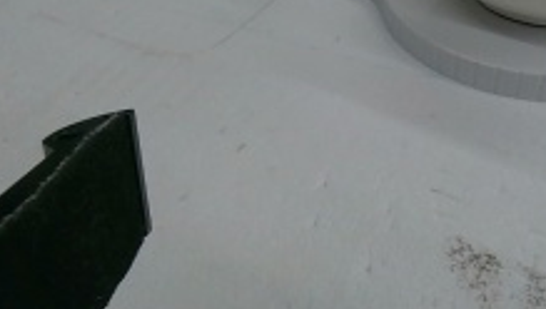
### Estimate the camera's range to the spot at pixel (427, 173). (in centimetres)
21.6 centimeters

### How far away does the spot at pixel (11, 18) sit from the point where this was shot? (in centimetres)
34.1 centimeters

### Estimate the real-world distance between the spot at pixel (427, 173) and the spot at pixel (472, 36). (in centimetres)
8.2 centimeters

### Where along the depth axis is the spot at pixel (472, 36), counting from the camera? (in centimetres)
25.1 centimeters

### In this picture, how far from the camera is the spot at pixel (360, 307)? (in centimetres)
18.2 centimeters

